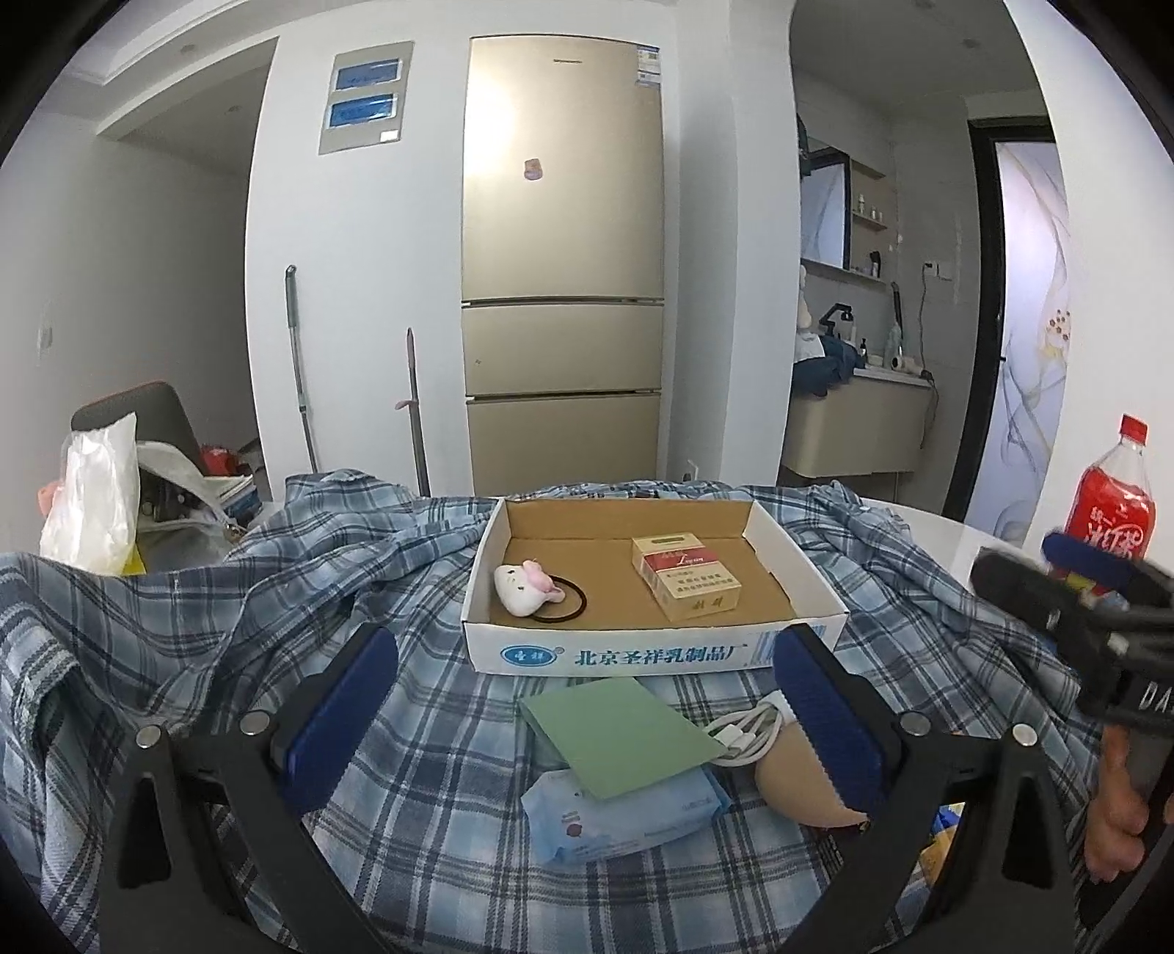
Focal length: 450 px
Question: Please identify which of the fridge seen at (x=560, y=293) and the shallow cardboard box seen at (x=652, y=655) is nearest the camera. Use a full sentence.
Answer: Between the fridge seen at (x=560, y=293) and the shallow cardboard box seen at (x=652, y=655), the one closer to the camera is the shallow cardboard box.

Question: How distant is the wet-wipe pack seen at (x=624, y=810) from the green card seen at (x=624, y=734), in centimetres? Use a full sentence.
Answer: The estimated distance from the wet-wipe pack seen at (x=624, y=810) to the green card seen at (x=624, y=734) is 4.6 cm.

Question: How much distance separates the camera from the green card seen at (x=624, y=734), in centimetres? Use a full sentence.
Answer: The camera is separated from the green card seen at (x=624, y=734) by 19.7 cm.

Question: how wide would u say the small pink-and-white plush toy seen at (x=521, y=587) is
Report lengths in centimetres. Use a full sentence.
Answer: The small pink-and-white plush toy seen at (x=521, y=587) is roughly 3.8 cm across.

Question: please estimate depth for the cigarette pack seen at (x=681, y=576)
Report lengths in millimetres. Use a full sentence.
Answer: In this image, the depth of the cigarette pack seen at (x=681, y=576) is roughly 325 mm.

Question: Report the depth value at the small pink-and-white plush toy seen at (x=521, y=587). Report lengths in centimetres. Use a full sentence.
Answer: The small pink-and-white plush toy seen at (x=521, y=587) is at a depth of 30.4 cm.

